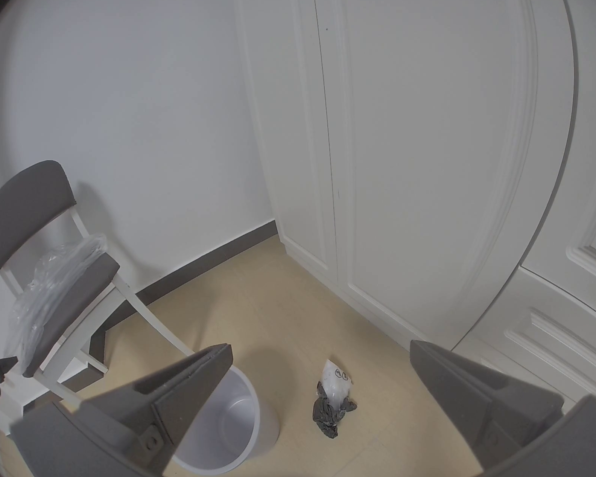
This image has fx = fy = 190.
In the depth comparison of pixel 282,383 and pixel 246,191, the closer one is pixel 282,383.
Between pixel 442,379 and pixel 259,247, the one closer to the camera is pixel 442,379.
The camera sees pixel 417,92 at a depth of 203 millimeters.
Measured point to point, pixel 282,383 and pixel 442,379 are 585 millimeters apart.
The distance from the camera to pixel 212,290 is 868 millimeters.
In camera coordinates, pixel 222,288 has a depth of 871 millimeters.
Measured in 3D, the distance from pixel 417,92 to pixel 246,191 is 862 millimeters.
